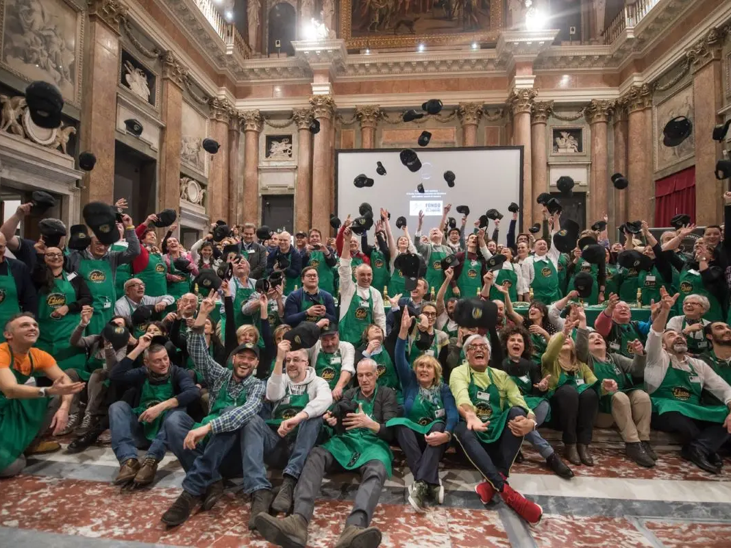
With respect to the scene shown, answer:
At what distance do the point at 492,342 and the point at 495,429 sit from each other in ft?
4.01

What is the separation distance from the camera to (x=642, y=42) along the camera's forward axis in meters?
13.8

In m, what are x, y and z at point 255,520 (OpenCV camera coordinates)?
(-0.69, 1.57, 2.79)

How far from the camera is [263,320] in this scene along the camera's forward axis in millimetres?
4975

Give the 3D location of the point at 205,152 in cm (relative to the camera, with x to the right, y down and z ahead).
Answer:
(-560, -425, 1541)

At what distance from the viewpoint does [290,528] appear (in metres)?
2.78

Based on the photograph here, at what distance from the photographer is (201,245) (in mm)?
7188

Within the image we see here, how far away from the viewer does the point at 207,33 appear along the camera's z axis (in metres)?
14.1

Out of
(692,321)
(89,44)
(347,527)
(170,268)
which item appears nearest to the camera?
(347,527)

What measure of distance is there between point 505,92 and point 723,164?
1148 cm

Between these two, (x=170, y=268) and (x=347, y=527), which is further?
(x=170, y=268)

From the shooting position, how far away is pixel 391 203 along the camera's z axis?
46.0 ft

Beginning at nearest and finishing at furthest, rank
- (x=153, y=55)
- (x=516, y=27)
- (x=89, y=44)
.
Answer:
1. (x=89, y=44)
2. (x=153, y=55)
3. (x=516, y=27)

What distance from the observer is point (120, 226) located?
6359mm

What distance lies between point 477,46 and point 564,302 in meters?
13.6

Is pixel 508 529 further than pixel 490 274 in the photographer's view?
No

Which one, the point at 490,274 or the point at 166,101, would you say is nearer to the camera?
the point at 490,274

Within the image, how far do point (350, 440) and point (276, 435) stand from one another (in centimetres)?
65

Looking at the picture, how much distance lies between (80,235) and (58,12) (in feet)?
22.2

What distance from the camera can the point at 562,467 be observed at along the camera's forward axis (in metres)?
3.80

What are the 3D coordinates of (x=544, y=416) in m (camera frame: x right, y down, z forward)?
(1.71, 1.35, 4.13)

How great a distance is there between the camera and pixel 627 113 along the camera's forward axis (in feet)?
48.2

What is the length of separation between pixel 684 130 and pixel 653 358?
5885 millimetres
